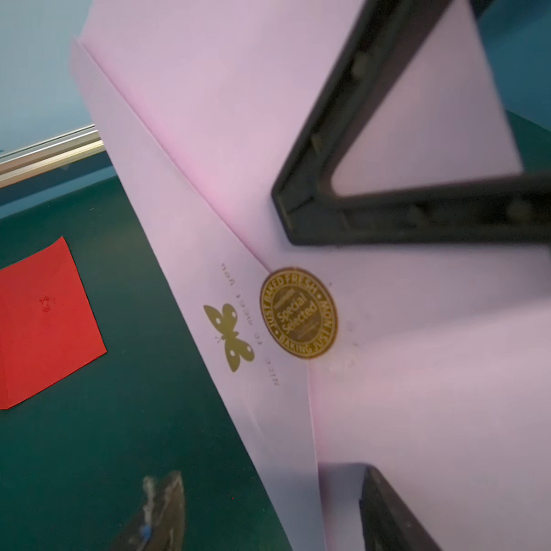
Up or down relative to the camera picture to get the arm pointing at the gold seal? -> up
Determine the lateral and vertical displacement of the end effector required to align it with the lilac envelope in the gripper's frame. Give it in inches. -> 1.5 in right, 1.7 in up
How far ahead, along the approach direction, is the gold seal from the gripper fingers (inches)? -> 0.7 in
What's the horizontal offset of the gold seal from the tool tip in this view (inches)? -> 0.3 in right
